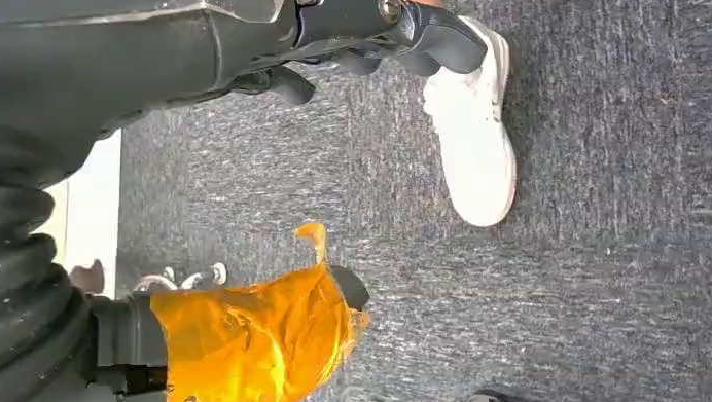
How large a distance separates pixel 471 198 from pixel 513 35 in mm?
246

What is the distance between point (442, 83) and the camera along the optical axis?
57.9 centimetres

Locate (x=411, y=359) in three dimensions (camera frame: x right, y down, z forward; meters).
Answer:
(0.091, 0.260, 0.735)

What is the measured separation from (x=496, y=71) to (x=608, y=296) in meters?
0.326

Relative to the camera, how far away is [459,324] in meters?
0.682

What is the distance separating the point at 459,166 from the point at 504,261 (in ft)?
0.502

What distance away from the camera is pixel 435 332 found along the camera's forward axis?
0.707 meters

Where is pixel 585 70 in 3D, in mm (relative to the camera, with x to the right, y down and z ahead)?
(303, -172, 577)

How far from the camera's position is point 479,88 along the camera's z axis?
1.913 feet

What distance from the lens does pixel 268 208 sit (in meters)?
0.981

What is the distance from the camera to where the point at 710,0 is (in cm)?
49.6

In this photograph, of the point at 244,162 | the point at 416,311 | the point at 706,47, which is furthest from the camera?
the point at 244,162

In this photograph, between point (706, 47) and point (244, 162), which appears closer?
point (706, 47)

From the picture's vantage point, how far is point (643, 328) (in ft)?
1.742

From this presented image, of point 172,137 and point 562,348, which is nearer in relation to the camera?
point 562,348

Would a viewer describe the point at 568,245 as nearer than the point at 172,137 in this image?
Yes

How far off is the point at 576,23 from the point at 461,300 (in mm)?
424

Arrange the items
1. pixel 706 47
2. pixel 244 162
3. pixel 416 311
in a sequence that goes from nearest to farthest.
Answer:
pixel 706 47 < pixel 416 311 < pixel 244 162

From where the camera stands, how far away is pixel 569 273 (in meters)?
0.585

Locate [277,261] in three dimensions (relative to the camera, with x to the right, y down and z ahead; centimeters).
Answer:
(-16.6, 12.8, 95.5)

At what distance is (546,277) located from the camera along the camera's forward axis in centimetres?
60.2

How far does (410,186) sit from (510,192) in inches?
7.20

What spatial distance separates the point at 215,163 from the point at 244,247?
0.235m
